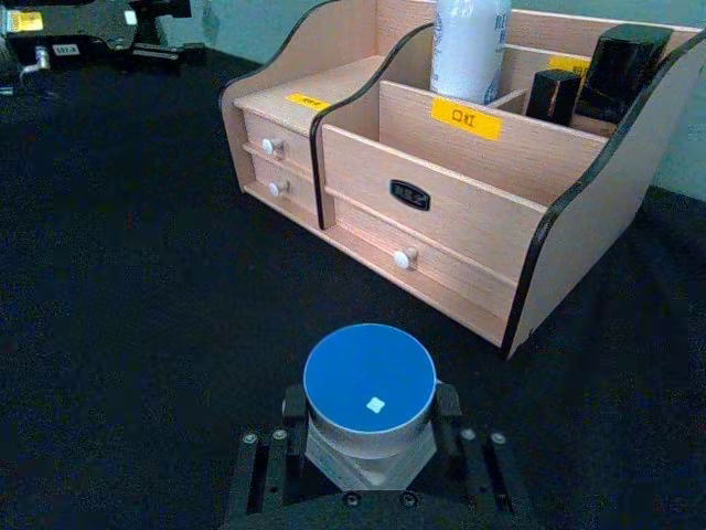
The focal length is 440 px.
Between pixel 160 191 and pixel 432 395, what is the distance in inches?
14.31

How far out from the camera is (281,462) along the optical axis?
123mm

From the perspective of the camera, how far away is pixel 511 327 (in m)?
0.24

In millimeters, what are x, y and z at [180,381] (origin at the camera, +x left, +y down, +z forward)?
(97, 67, 250)

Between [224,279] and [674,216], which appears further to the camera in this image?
[674,216]

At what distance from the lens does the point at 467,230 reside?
24.0 centimetres

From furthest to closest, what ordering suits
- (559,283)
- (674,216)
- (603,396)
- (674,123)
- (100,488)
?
(674,216), (674,123), (559,283), (603,396), (100,488)

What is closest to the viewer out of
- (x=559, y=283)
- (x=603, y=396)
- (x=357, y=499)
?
(x=357, y=499)

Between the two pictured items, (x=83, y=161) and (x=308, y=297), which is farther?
(x=83, y=161)

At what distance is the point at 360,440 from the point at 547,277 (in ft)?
0.48

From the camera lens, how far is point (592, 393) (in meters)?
0.23

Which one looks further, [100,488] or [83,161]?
[83,161]

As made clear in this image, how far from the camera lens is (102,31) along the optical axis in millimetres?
362

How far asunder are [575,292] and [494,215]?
4.38 inches

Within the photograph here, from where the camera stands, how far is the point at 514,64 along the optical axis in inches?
11.52

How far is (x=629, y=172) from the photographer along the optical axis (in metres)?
0.26

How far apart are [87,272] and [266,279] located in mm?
141

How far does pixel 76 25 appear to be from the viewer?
14.18 inches

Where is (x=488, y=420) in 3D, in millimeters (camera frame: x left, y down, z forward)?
(-72, 80, 224)

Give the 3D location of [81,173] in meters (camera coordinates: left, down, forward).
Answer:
(0.282, -0.096, 0.454)

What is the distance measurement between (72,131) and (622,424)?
63.3 cm

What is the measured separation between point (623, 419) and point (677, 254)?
6.20 inches

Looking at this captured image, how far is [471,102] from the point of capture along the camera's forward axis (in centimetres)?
27.9
